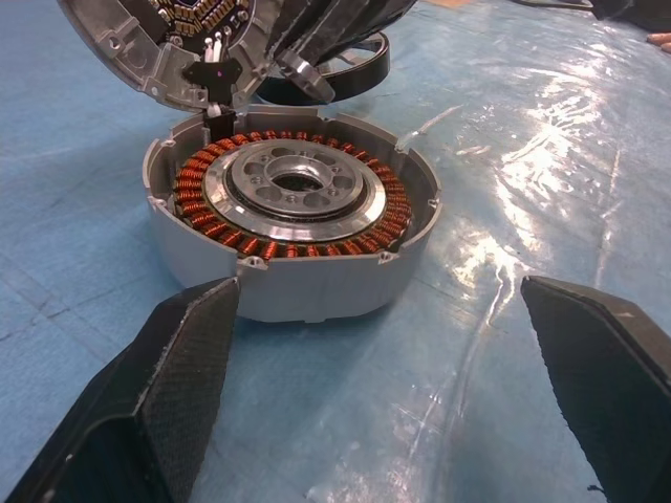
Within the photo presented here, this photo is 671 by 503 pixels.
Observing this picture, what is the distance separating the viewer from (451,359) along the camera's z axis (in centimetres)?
12.7

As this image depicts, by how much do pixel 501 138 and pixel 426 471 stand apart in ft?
0.68

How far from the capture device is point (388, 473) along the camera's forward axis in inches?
3.94

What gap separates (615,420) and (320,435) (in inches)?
2.55

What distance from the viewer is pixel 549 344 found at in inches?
3.53

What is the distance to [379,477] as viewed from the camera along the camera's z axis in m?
0.10

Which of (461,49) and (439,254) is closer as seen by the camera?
(439,254)

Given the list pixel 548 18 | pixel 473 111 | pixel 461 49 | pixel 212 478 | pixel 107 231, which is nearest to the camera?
pixel 212 478

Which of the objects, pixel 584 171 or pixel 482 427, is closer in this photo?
pixel 482 427

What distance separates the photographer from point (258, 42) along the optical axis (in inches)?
6.36

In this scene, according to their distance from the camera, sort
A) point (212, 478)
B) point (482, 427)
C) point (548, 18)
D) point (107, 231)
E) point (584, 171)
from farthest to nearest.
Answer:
point (548, 18) → point (584, 171) → point (107, 231) → point (482, 427) → point (212, 478)

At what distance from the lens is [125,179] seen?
16.7 cm

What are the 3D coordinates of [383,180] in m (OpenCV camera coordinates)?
(0.017, -0.026, 0.148)

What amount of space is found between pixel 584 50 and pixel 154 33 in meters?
0.48

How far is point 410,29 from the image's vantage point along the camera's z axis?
1.307ft

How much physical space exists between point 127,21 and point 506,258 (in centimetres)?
15.8

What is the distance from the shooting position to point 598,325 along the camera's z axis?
73mm

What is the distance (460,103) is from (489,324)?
0.626 feet

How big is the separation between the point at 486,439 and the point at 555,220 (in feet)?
0.41

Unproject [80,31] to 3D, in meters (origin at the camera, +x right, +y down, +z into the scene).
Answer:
(-0.073, -0.062, 0.115)

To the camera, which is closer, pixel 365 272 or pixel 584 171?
pixel 365 272

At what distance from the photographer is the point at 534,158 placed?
0.24 m

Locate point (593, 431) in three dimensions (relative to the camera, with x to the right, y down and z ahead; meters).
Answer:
(0.047, 0.033, 0.074)
